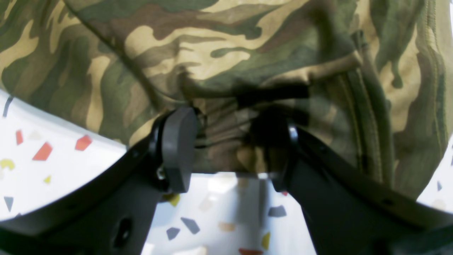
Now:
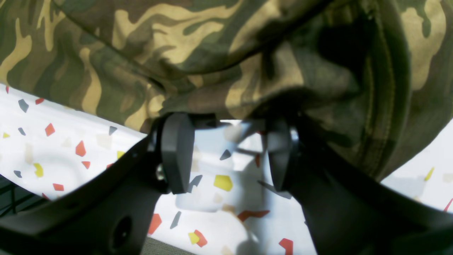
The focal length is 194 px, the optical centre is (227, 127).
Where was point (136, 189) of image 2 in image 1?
on the gripper
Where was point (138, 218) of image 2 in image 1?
on the gripper
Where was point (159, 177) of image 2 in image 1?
on the gripper
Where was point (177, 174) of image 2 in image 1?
on the gripper
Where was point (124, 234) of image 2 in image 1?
on the gripper
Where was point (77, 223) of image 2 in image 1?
on the gripper
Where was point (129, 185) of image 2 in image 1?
on the gripper
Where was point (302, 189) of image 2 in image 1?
on the gripper
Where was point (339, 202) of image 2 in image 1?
on the gripper
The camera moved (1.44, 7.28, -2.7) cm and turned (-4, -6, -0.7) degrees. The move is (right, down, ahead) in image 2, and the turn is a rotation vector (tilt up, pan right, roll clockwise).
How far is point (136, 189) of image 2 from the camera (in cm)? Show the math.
Same point in image 1: it moves with the camera, so can't triangulate
Depth ≈ 7.1 cm
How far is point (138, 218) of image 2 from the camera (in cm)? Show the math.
Same point in image 1: it moves with the camera, so can't triangulate
Depth ≈ 7.4 cm
